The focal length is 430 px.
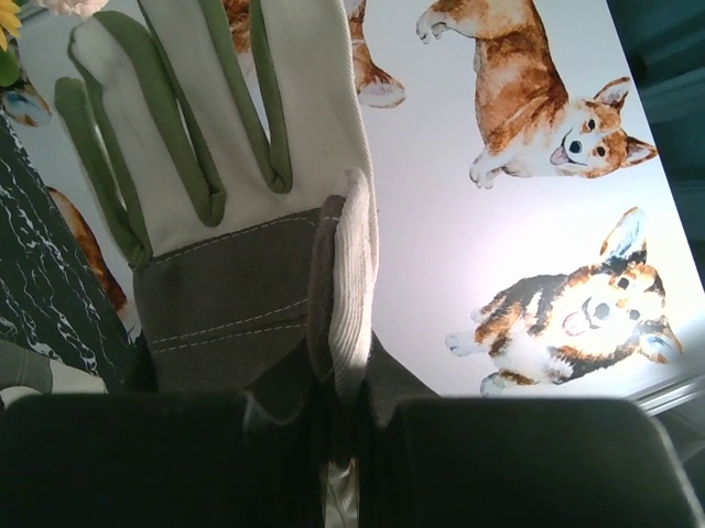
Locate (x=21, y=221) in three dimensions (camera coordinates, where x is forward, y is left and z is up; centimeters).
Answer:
(57.5, 43.4, 6.2)

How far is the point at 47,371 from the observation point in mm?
498

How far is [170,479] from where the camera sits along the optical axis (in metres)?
0.030

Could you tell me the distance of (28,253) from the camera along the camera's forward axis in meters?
0.561

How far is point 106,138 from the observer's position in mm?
157

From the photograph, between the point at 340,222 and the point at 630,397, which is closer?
the point at 340,222

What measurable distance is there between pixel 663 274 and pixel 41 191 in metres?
1.026

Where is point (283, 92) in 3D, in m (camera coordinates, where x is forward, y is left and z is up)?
(0.138, 0.019, 0.056)

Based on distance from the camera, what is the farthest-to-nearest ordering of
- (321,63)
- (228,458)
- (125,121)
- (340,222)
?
(125,121) > (321,63) > (340,222) > (228,458)

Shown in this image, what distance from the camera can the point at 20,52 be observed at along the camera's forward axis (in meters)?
0.695

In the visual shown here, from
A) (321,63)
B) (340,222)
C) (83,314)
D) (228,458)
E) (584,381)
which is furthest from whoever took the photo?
(584,381)

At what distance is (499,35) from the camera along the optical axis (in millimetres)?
696

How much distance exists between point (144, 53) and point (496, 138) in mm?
673

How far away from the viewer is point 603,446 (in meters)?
0.031

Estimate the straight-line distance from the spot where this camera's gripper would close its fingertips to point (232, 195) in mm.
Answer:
61

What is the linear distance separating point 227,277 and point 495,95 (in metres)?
0.688

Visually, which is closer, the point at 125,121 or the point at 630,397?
the point at 125,121

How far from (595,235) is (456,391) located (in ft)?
1.193

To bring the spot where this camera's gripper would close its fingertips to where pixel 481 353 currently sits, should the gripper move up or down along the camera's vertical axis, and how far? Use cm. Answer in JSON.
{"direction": "down", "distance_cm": 13.5}

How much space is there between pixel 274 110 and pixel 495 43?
694 millimetres

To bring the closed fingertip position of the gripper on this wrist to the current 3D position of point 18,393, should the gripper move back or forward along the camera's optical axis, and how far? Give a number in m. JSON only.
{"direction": "forward", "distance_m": 0.294}

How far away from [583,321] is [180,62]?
795 mm

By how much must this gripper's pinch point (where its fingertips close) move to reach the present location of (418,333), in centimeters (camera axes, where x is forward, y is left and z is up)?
(62.0, -13.2, -9.9)

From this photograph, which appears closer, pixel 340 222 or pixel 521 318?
pixel 340 222

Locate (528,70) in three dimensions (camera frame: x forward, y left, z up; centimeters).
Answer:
(70.4, -30.3, 32.5)

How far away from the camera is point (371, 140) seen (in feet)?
2.361

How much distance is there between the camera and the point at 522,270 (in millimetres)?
747
